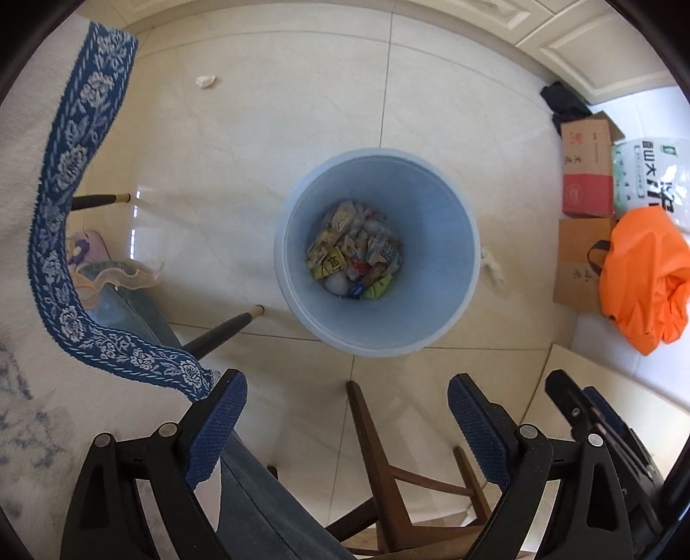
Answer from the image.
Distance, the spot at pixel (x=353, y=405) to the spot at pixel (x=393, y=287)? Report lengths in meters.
0.259 meters
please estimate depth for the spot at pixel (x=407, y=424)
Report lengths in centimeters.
62.5 centimeters
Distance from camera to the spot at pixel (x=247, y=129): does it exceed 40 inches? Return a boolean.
false
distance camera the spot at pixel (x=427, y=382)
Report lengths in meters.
0.606 meters
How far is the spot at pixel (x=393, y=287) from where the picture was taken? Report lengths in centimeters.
46.8 centimeters
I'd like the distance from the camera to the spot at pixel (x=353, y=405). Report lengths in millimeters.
537 millimeters
